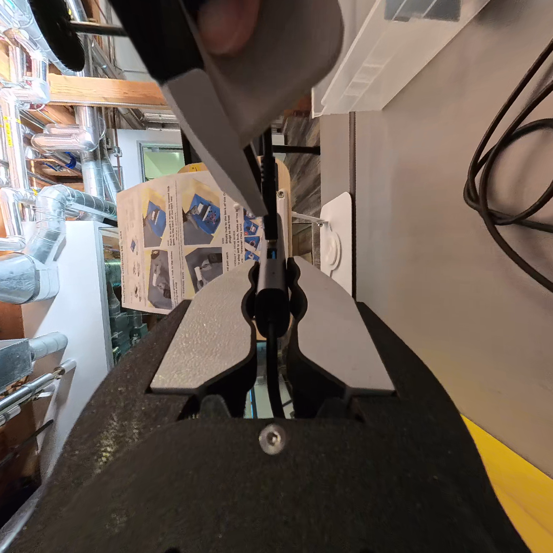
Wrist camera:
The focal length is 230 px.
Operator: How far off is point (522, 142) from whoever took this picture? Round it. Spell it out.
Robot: Eighteen centimetres.
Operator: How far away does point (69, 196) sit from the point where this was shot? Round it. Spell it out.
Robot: Two hundred thirty-three centimetres.
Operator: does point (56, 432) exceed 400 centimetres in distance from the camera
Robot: No.
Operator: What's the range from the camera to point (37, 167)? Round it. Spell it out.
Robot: Two hundred ninety-two centimetres.
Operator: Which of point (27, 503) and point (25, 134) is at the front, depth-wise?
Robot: Point (27, 503).
